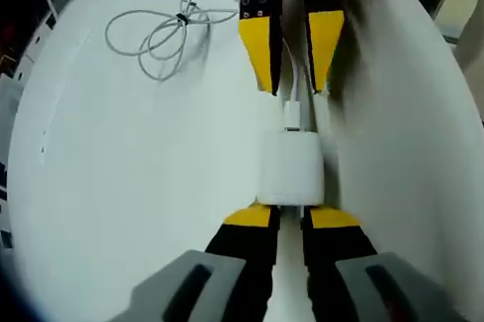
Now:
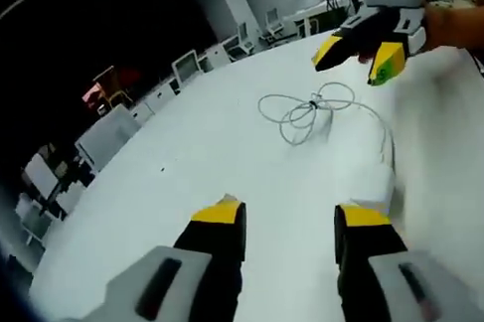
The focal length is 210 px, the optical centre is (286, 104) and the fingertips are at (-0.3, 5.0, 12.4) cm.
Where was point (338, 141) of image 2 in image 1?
[221, 66]
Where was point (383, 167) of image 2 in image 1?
[306, 134]
